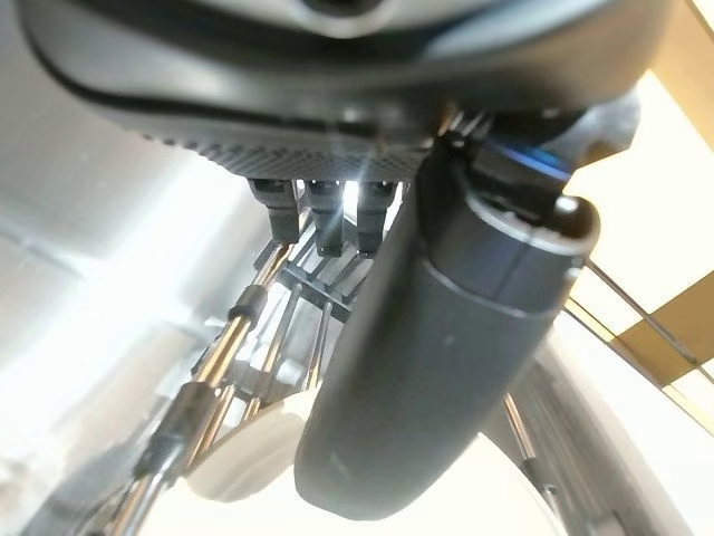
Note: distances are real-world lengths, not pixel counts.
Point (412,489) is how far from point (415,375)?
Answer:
3.4 centimetres
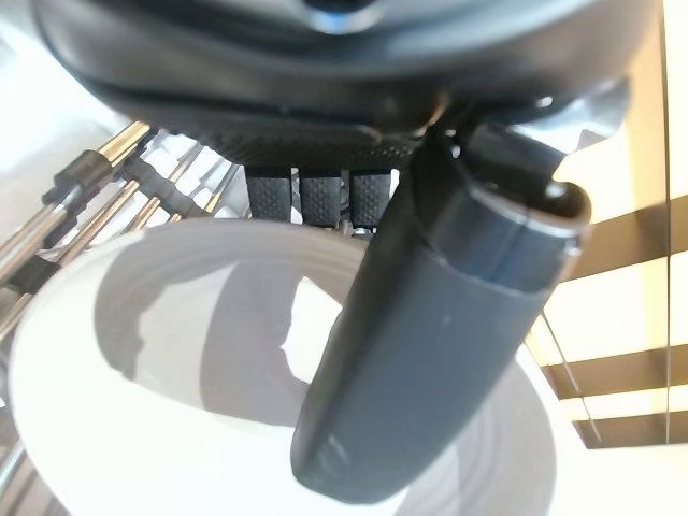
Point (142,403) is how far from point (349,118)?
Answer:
14.7 centimetres
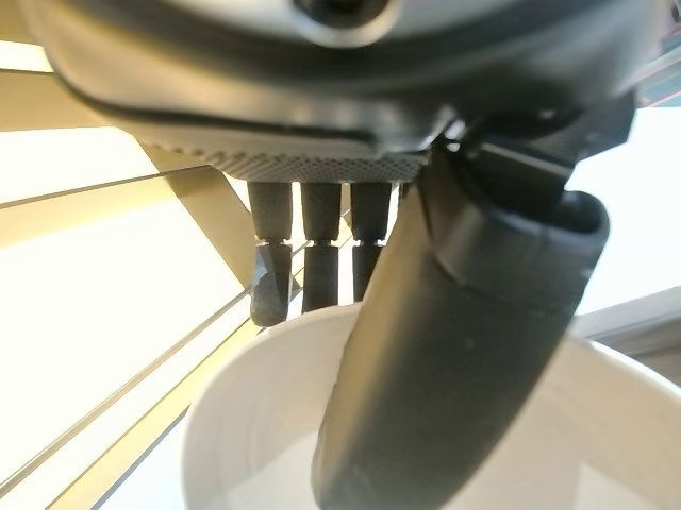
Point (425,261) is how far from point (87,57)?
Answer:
5.7 centimetres
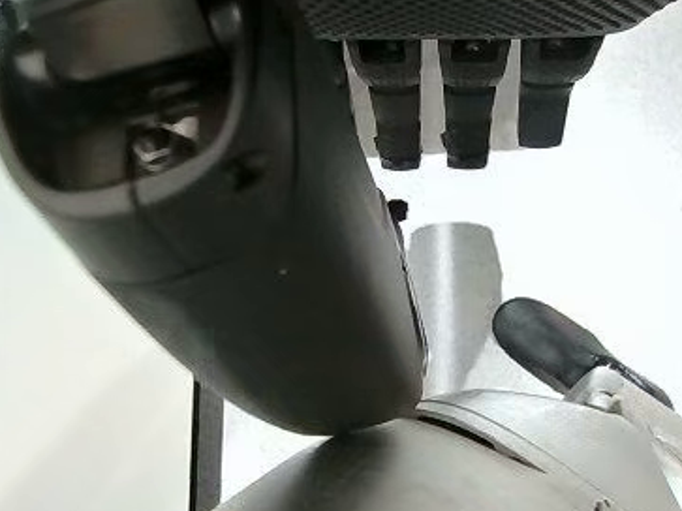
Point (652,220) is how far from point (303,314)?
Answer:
62.3 centimetres
